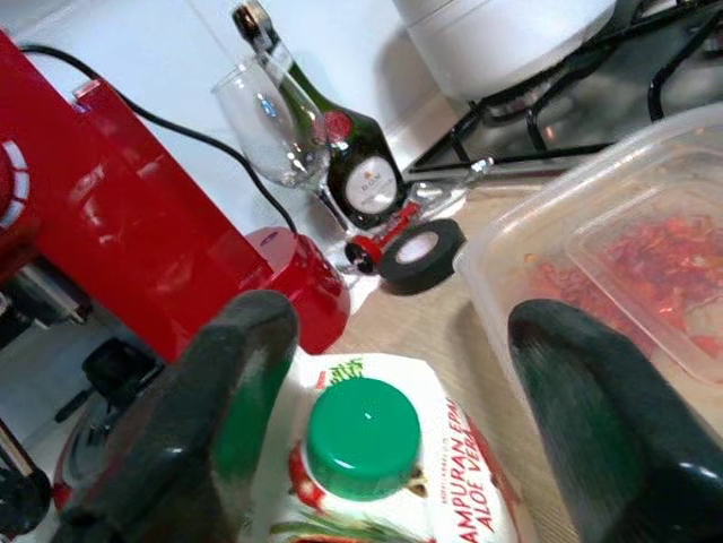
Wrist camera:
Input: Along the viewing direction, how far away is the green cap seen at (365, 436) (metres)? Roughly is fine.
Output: About 0.10m
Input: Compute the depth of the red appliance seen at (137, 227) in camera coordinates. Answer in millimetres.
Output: About 283mm
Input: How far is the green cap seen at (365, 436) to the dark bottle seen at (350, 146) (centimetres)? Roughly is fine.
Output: About 38cm
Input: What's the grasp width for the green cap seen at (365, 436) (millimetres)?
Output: About 25mm
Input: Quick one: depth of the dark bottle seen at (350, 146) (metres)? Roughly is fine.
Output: About 0.45m
